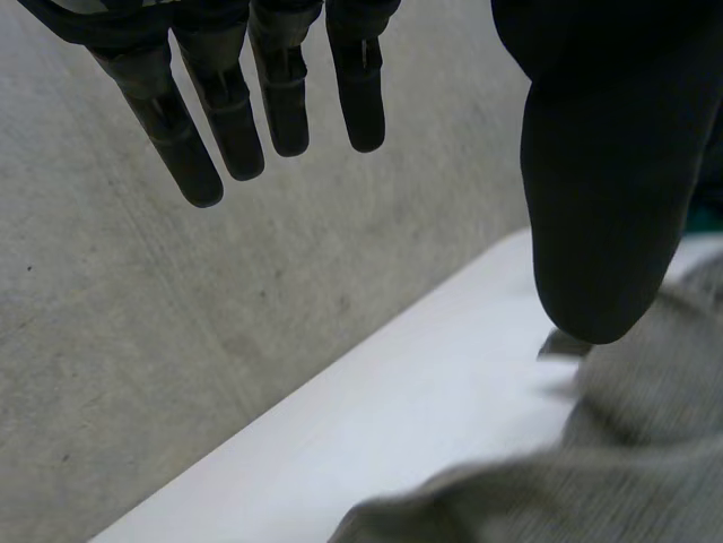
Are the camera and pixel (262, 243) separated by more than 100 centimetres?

No

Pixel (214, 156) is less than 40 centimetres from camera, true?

No

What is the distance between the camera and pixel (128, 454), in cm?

55.6 centimetres

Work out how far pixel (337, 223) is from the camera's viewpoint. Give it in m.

0.744 metres

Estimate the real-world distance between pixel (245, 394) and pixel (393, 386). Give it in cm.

24.0 centimetres

